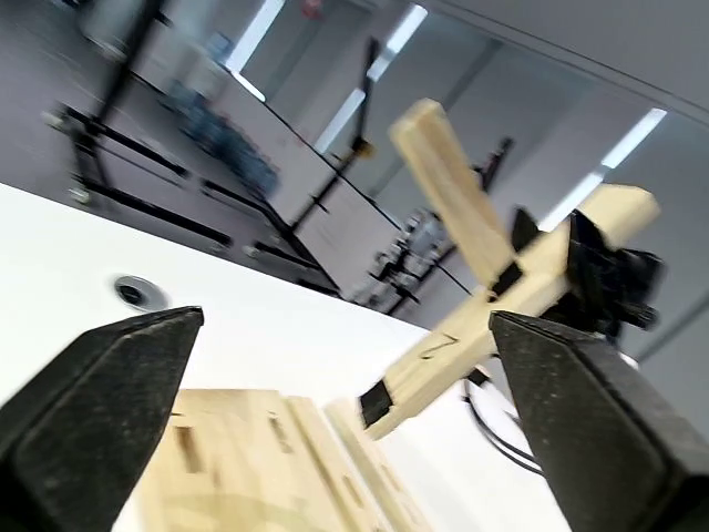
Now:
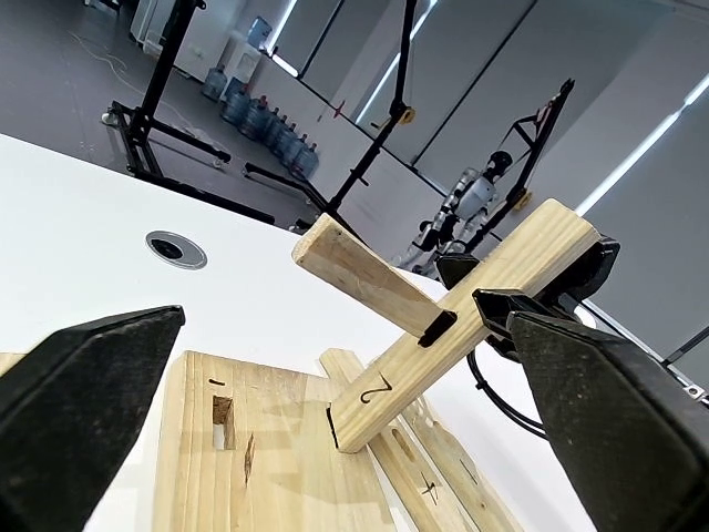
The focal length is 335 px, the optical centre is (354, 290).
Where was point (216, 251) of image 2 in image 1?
[179, 292]
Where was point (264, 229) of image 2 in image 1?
[226, 269]
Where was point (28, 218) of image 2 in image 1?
out of view
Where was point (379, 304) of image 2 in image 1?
moved
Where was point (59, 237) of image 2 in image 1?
[23, 287]
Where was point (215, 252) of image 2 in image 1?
[178, 293]
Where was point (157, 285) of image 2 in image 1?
hidden
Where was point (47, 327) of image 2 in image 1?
[13, 386]
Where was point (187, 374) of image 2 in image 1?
hidden
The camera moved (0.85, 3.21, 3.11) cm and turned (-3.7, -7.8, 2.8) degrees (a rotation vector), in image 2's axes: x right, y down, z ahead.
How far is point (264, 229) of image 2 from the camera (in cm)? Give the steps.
Match in image 1: (226, 269)
Lens distortion: small
Corrected for the turn = (226, 269) rotated by (3.7, 7.8, -2.8) degrees = (274, 253)
Disparity in y = 253 - 229 = 24 px
Pixels from centre = 253 - 290 = -37 px
Depth = (focal length * move down - pixels from centre * move ahead) / disparity = (335 * 3.21 - (-37) * 3.11) / 24 = (1075.35 - (-115.07)) / 24 = 1190.42 / 24 = 49.6 cm
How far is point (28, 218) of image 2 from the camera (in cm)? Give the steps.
Match in image 1: out of view, so can't triangulate
Depth ~ 25.5 cm
